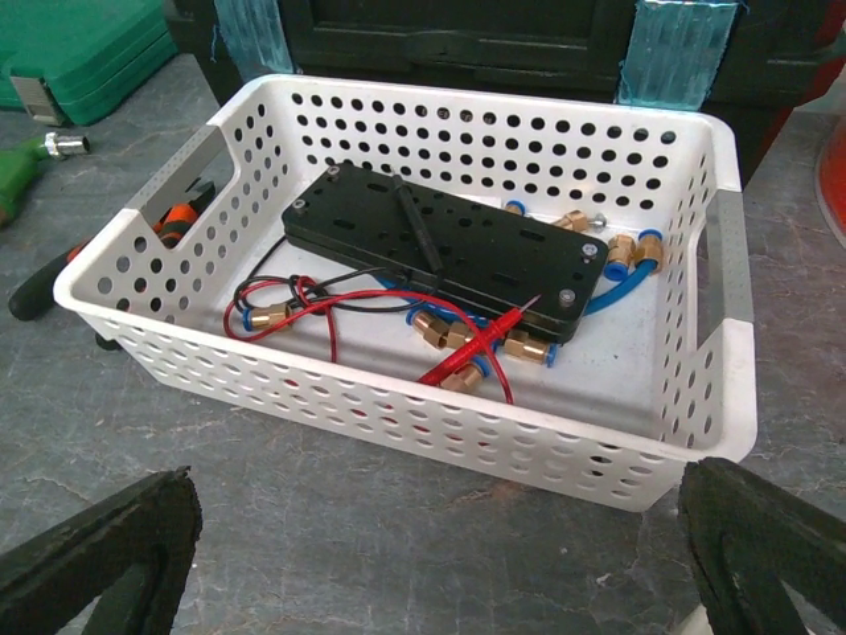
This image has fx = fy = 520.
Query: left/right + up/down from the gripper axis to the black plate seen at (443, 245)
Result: 0.9 centimetres to the right, then 2.7 centimetres down
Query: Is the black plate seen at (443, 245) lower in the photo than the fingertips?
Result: No
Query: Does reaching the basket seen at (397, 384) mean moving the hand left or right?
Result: Left
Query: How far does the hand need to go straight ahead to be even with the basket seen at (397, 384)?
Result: 8.9 centimetres
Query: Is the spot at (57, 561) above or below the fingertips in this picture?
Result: Below
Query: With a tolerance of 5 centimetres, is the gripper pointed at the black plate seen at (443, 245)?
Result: Yes
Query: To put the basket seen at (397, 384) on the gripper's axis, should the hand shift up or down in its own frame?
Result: Down
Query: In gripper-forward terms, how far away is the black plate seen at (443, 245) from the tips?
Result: 21.9 centimetres
